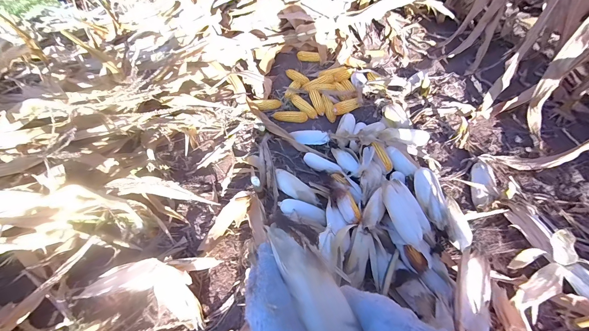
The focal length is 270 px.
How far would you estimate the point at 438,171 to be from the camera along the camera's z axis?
981 mm

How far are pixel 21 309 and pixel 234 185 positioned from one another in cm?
70.6

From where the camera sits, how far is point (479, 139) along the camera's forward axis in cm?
110.9

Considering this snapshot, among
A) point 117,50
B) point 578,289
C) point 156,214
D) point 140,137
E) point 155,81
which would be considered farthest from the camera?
point 117,50

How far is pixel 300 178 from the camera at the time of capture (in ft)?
3.477

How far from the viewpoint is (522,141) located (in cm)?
108.6

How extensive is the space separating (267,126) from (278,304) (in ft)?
3.111

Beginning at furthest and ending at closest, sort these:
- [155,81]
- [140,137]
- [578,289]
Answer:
1. [140,137]
2. [155,81]
3. [578,289]

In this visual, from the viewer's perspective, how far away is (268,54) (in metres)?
1.415

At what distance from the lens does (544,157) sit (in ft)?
3.308

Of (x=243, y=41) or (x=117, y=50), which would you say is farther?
(x=117, y=50)

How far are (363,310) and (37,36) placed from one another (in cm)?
262.9

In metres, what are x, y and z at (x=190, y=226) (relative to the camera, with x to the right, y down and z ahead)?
(-0.382, 0.224, 0.980)

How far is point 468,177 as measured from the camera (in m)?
0.981

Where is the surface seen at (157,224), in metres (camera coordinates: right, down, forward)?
(-0.488, 0.211, 0.949)

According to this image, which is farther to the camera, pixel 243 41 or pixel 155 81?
pixel 243 41

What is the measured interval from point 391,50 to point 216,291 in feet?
5.219

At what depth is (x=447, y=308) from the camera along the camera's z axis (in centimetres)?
70.0

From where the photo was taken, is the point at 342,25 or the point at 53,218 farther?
the point at 342,25

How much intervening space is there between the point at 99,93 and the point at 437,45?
5.608 ft

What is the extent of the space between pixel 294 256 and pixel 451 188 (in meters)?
0.820

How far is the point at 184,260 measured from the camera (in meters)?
0.862

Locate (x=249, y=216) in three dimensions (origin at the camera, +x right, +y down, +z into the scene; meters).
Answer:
(-0.152, 0.172, 0.896)
